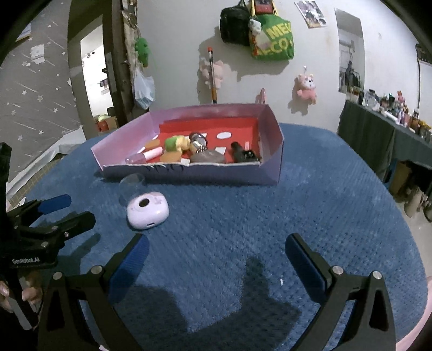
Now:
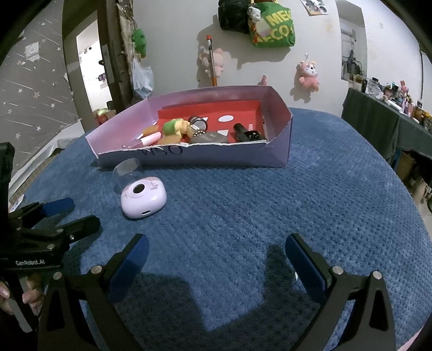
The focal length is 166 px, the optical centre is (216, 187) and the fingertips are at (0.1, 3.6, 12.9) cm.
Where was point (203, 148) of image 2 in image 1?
[202, 167]
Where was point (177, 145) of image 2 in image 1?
[179, 164]
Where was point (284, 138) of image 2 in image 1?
[276, 159]
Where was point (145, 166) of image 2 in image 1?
[148, 180]
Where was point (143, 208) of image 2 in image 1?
[148, 221]
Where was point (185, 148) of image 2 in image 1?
[186, 167]
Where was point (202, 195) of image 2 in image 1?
[201, 210]
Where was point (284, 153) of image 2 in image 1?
[276, 173]
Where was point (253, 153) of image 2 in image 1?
[247, 173]
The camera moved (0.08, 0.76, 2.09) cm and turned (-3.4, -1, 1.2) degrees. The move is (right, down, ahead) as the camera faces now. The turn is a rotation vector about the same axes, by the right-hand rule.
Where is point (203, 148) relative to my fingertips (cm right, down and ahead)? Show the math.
In image 1: (202, 167)
Lens distortion: small
Without the rotation = (202, 167) rotated by (3.4, 1, -1.2) degrees = (204, 157)
Shift in y = 157 - 148 = 9 px, too small to triangulate
Depth by eye ≈ 18.3 cm
Right of the camera = (x - centre x) · depth / focal length = (203 - 216) · 18.3 / 166 = -1.4 cm
Down from the camera = (y - centre y) · depth / focal length = (148 - 187) · 18.3 / 166 = -4.3 cm
From the fingertips = (right, down, depth) - fingertips = (-1.4, -4.3, 18.3) - (0.1, 3.6, 12.9) = (-1.5, -7.9, 5.4) cm
Between the fingers? no
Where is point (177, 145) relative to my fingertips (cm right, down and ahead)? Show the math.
In image 1: (179, 164)
Lens distortion: small
Without the rotation = (179, 164) rotated by (3.4, 1, -1.2) degrees = (181, 155)
Shift in y = 155 - 145 = 10 px
Pixels from centre = 155 - 187 = -32 px
Depth = (focal length · move down - pixels from centre · move ahead) / shift = (166 · 0.76 - (-32) · 2.09) / 10 = (126.16 - (-66.88)) / 10 = 193.04 / 10 = 19.3 cm
Right of the camera ≈ -4.7 cm
Down from the camera ≈ -5.0 cm
From the fingertips = (right, down, depth) - fingertips = (-4.7, -5.0, 19.3) - (0.1, 3.6, 12.9) = (-4.8, -8.6, 6.4) cm
Between the fingers? no
